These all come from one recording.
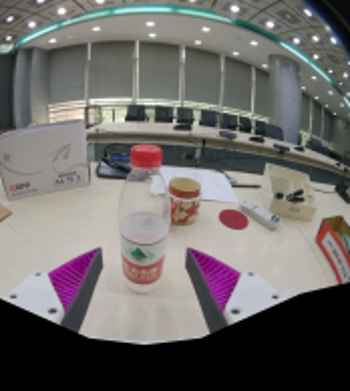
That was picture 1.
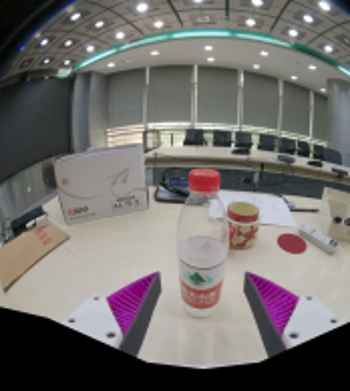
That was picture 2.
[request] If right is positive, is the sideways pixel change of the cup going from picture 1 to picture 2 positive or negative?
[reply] Positive.
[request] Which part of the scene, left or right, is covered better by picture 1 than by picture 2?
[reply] Right.
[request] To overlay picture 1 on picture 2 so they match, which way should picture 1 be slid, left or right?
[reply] Right.
